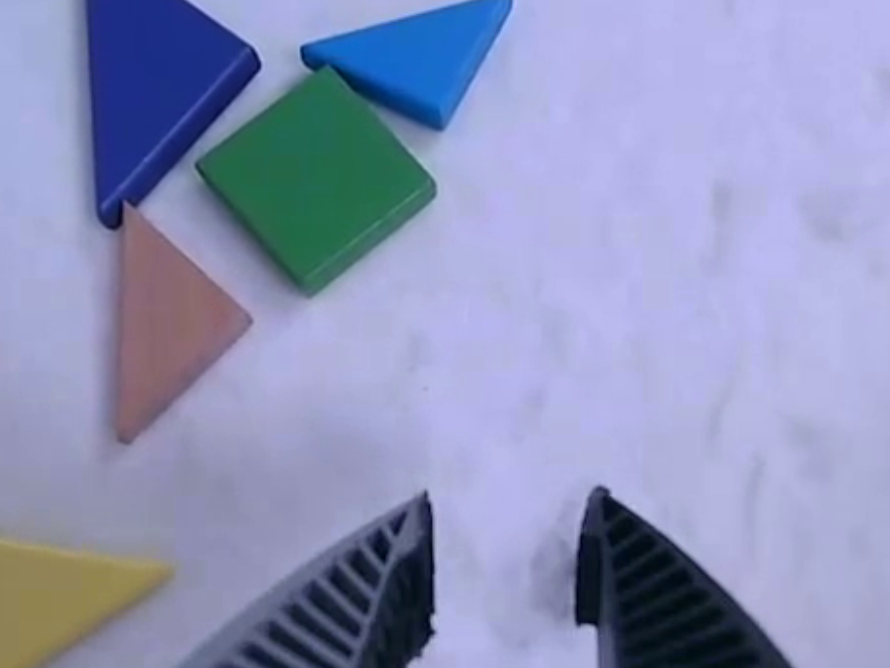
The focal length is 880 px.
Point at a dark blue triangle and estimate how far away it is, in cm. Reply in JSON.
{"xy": [156, 71], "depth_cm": 18.9}
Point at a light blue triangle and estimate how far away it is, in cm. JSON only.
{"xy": [417, 51], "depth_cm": 19.2}
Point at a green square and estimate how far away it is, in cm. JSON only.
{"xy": [318, 176], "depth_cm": 18.3}
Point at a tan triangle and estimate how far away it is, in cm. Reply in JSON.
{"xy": [168, 318], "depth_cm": 17.8}
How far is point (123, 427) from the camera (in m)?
0.174
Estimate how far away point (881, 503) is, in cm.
17.7
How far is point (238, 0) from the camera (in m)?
0.200
